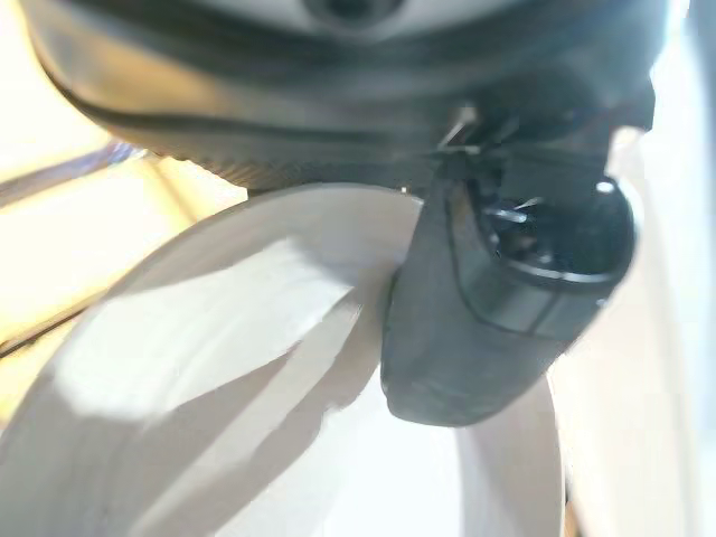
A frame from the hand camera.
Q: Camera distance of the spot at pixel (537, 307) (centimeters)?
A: 5.3 cm.
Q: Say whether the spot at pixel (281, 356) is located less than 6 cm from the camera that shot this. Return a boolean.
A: False
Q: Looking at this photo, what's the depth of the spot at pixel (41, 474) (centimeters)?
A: 6.1 cm.
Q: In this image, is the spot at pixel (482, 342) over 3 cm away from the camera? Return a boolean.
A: True
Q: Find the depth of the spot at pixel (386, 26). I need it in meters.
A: 0.046 m.
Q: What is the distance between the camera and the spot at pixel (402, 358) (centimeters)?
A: 8.1 cm.
